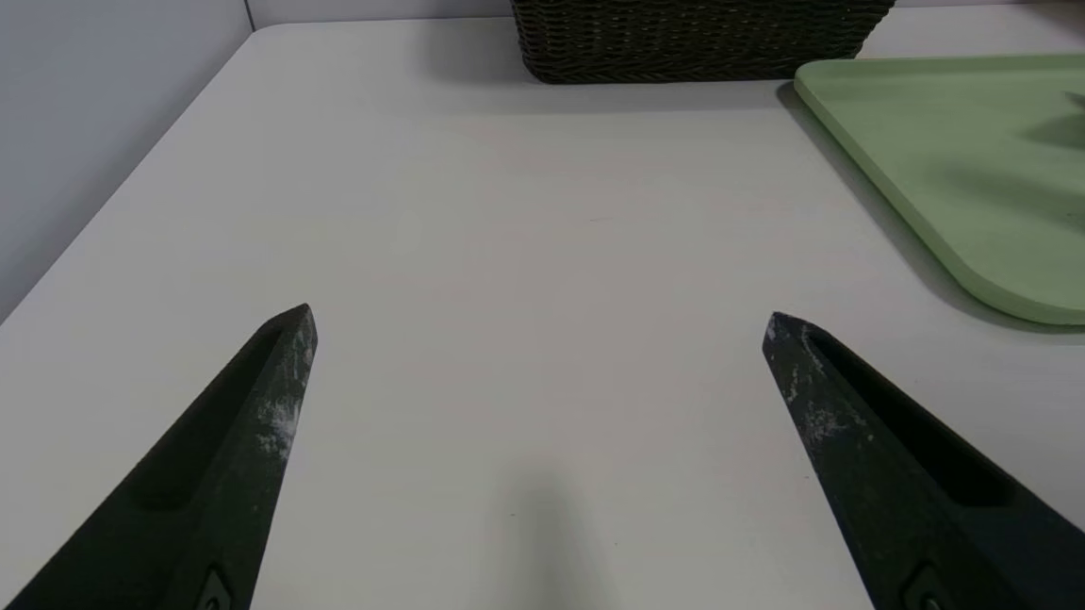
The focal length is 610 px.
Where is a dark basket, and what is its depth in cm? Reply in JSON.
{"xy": [594, 41], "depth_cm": 41.2}
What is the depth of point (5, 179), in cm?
29.1
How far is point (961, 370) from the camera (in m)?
0.231
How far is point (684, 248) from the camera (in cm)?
29.2
